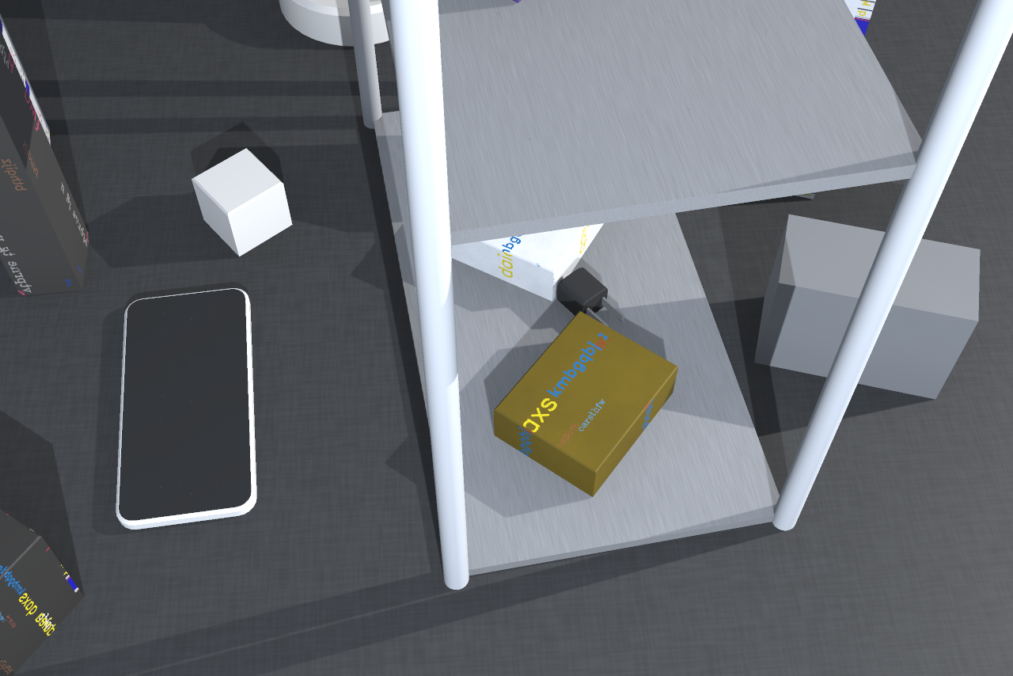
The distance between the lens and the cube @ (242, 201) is 0.727 m.
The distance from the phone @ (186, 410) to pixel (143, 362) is 0.045 m.
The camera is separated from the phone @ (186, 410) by 0.677 m.
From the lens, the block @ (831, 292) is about 0.642 m away.
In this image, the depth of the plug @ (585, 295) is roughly 0.704 m.
